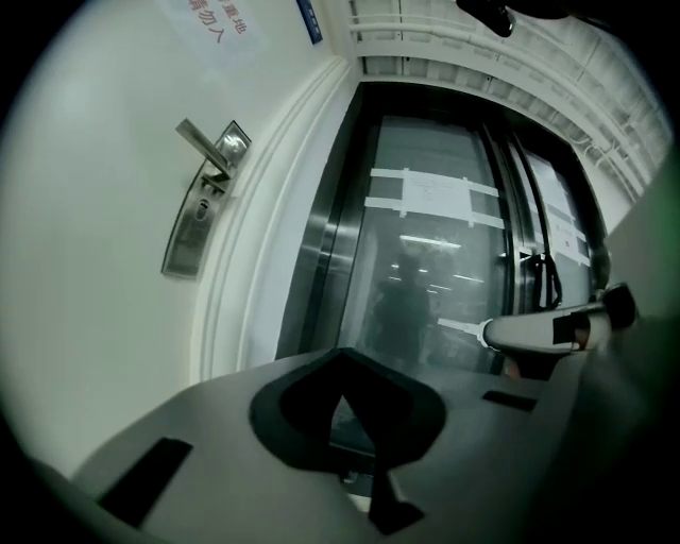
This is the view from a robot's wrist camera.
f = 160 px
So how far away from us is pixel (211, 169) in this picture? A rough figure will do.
The depth is 0.22 m.

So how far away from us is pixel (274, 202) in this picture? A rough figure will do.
The depth is 0.36 m.

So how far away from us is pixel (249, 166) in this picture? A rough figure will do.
The depth is 0.29 m.

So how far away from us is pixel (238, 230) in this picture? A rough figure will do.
The depth is 0.30 m.

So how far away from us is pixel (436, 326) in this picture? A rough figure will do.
The depth is 0.52 m.

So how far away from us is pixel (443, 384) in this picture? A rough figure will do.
The depth is 0.46 m.

